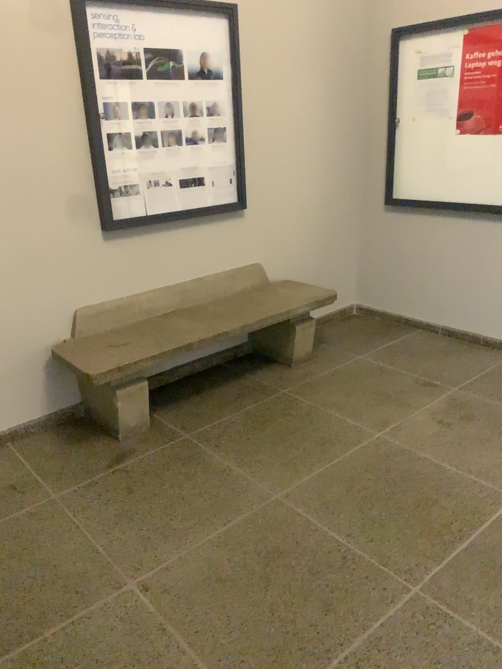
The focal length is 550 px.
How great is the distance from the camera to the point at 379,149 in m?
3.94

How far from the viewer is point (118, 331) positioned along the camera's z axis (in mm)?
3008

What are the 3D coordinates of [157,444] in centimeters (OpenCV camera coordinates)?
(-47, 59, 277)

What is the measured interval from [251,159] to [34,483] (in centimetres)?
226

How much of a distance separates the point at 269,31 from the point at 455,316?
219cm

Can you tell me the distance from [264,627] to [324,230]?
2.91 metres

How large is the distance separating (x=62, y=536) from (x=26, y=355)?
41.2 inches

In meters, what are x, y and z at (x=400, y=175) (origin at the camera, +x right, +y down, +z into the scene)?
(1.05, -1.06, 3.88)

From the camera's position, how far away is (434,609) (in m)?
1.75

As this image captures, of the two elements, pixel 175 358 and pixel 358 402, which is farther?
pixel 358 402

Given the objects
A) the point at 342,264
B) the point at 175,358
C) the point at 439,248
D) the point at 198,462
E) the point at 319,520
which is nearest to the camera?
the point at 319,520

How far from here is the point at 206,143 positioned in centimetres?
327

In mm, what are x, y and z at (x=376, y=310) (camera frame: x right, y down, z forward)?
(994, -127, 4355)

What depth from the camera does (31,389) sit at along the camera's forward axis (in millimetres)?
2910

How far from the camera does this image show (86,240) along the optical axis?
115 inches

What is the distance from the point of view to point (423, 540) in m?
2.03

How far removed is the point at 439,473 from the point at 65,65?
2.54m

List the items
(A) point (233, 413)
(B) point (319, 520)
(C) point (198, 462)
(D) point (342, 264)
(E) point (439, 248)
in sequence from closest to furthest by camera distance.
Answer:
(B) point (319, 520)
(C) point (198, 462)
(A) point (233, 413)
(E) point (439, 248)
(D) point (342, 264)

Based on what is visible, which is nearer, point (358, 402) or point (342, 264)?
point (358, 402)

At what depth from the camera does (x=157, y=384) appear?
11.0 feet

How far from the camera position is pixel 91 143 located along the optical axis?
2.78 m

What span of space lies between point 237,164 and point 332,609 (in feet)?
8.44

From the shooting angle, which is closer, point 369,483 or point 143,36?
point 369,483
